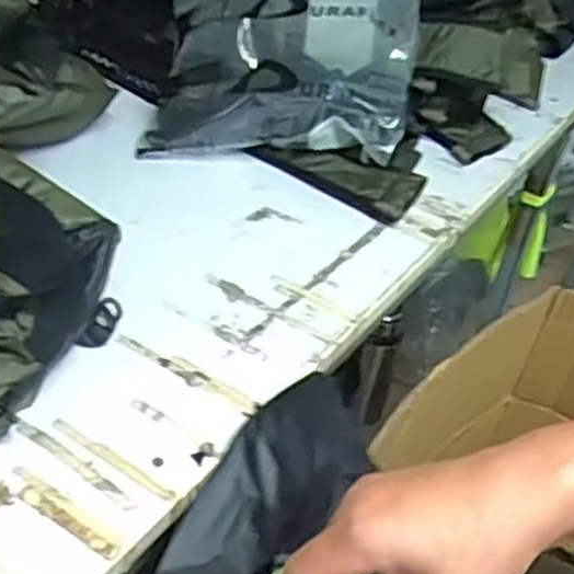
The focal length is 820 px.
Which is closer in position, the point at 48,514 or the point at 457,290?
the point at 48,514

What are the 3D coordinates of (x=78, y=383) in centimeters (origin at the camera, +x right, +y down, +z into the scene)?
(-14.3, 6.7, 55.8)

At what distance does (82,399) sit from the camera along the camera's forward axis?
550 millimetres

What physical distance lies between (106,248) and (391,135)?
1.111ft

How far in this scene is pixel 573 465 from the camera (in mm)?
365

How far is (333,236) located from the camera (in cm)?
73.8

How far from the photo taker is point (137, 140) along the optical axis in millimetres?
809

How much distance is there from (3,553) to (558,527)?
11.73 inches

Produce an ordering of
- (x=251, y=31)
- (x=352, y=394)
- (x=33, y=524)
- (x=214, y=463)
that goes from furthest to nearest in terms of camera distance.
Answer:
(x=352, y=394) → (x=251, y=31) → (x=214, y=463) → (x=33, y=524)

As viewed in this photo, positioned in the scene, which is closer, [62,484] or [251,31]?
[62,484]

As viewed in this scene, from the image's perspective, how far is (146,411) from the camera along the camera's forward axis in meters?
0.554

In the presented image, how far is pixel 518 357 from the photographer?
3.875 ft

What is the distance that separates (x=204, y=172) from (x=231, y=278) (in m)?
0.159

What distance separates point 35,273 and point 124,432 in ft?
0.393

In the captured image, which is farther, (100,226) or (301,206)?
(301,206)

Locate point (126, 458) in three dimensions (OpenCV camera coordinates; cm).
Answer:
(-10.3, 11.0, 52.0)

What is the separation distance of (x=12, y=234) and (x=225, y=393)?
0.180 m

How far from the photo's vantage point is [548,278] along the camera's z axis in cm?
174.4

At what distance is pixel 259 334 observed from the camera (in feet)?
2.051

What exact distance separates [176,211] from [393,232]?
0.647 feet

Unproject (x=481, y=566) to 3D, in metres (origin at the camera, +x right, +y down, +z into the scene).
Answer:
(0.082, 0.119, 0.351)

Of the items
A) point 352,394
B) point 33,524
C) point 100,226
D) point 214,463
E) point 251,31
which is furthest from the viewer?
point 352,394

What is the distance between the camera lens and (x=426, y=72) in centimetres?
86.6
